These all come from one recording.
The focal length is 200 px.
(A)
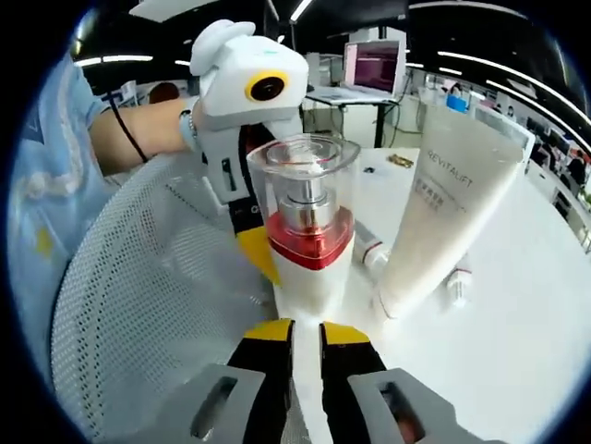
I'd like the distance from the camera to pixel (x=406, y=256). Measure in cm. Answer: 11.2 cm
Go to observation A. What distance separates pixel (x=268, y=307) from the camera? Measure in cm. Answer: 19.5 cm
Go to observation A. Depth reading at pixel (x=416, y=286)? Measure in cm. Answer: 10.8 cm
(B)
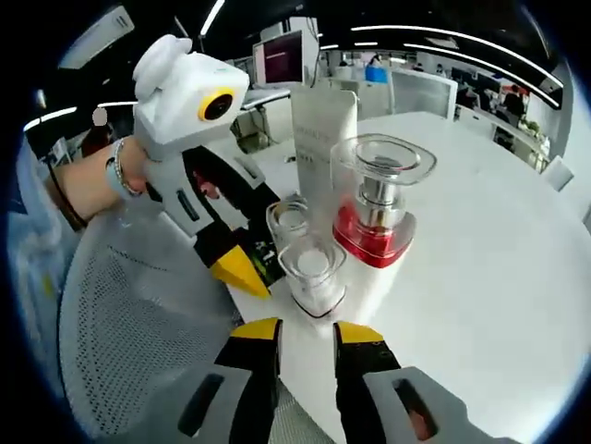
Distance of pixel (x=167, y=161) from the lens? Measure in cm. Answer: 10.4 cm
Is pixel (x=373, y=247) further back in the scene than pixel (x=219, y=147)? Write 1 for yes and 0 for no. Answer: 0
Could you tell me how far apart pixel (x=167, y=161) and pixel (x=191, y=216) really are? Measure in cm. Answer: 4.6 cm
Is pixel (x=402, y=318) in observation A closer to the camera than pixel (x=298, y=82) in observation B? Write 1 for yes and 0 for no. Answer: 1
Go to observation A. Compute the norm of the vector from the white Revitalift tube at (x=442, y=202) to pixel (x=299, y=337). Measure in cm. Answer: 16.4 cm
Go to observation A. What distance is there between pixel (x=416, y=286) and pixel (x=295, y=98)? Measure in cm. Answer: 15.4 cm
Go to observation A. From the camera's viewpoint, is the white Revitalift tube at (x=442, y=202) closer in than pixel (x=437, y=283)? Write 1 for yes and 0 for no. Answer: 1
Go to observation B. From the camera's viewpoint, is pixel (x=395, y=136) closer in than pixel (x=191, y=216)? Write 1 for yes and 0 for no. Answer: 0
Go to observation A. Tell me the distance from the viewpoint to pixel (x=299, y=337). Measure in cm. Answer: 16.8 cm
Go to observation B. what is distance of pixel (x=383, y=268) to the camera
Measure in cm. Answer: 8.8 cm
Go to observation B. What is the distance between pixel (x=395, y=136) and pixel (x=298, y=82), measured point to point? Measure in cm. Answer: 39.0 cm
